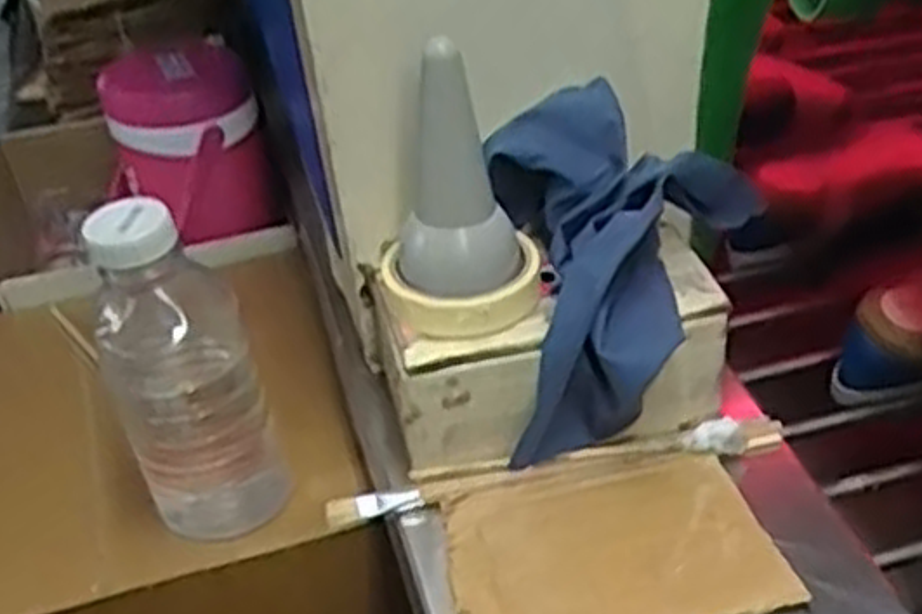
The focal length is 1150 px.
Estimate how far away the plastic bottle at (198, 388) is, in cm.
72.0
